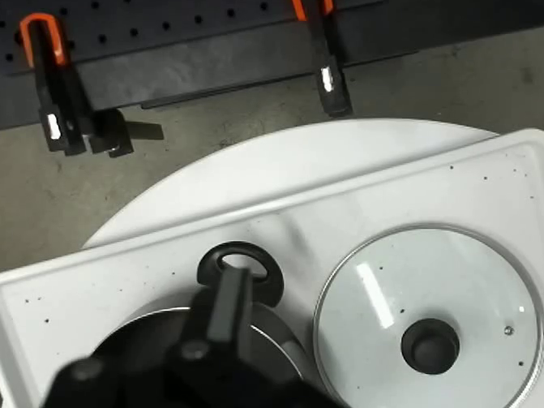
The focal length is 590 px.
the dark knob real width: 5.8 cm.
